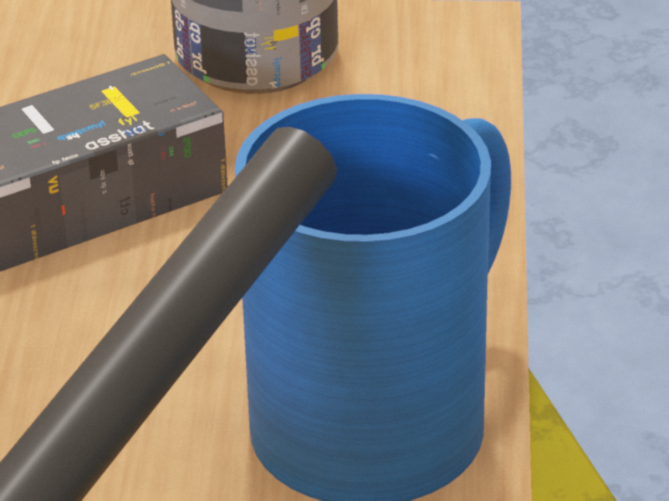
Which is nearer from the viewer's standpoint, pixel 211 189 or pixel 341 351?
pixel 341 351

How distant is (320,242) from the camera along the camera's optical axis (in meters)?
0.668

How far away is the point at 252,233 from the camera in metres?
0.617

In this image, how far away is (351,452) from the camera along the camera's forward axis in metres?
0.715

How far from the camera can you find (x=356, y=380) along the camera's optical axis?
27.46 inches

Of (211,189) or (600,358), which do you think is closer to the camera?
(211,189)

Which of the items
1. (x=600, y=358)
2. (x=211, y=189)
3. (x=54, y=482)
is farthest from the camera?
(x=600, y=358)

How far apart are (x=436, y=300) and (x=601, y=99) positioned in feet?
5.242

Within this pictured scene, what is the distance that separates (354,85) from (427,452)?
236 millimetres

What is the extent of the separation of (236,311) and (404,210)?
0.294ft

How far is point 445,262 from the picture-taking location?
2.233 feet

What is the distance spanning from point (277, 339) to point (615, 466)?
117.7cm

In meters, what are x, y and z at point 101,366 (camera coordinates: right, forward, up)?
(-0.058, 0.587, -0.029)

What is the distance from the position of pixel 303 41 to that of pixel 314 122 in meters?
0.181

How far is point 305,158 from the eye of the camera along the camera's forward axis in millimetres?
633

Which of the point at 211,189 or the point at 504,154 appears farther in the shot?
the point at 211,189

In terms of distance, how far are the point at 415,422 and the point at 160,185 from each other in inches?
6.94

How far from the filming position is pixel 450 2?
0.968 m

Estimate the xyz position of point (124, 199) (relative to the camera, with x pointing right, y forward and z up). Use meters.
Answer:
(-0.075, 0.839, 0.018)

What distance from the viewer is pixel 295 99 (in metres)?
0.912

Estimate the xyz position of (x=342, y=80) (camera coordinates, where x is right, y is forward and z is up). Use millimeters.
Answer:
(3, 922, 67)

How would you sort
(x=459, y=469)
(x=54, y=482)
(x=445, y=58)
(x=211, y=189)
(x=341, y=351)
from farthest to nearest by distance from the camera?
(x=445, y=58)
(x=211, y=189)
(x=459, y=469)
(x=341, y=351)
(x=54, y=482)

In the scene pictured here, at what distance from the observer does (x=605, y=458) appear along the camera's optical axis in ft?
6.076
